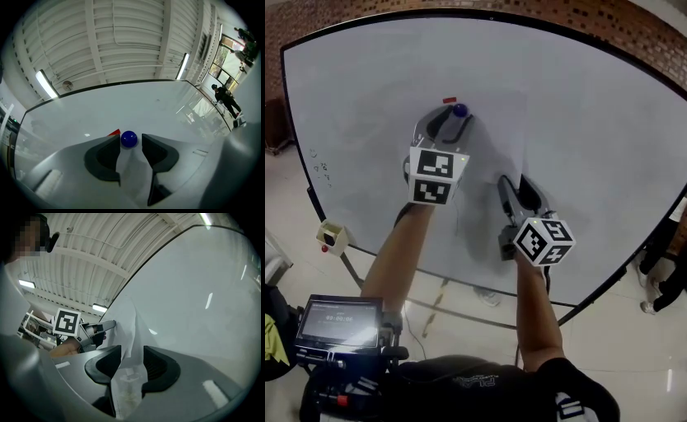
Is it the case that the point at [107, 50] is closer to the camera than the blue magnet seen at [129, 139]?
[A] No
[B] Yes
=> A
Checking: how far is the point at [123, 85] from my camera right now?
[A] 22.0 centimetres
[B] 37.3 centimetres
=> A
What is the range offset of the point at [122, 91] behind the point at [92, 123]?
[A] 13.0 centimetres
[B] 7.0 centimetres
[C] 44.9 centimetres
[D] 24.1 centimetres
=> B
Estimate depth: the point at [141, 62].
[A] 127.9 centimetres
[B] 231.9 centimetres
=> A
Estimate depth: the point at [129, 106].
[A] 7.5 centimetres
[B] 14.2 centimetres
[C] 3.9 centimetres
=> B
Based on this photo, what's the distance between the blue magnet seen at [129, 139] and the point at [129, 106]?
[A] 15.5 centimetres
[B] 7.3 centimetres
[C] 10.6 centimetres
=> B
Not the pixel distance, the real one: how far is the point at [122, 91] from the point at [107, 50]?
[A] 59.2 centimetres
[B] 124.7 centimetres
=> B
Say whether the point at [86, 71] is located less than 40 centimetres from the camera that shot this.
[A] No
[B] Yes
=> A
